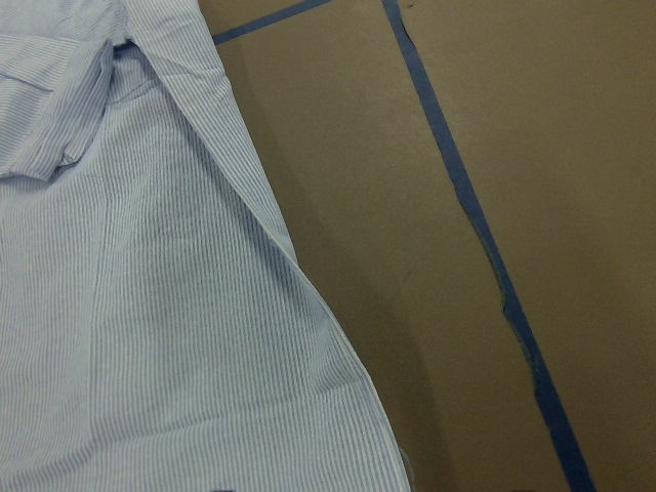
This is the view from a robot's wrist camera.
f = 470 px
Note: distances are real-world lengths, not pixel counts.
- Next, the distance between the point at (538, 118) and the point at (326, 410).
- It's about 20.0 cm.
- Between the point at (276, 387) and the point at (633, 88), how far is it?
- About 25.7 cm apart.
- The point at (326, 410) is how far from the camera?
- Close to 23.3 cm.
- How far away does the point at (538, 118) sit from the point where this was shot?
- I'd estimate 27.2 cm.
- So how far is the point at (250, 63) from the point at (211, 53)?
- My estimate is 2.8 cm.
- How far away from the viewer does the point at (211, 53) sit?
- Somewhere near 33.5 cm.
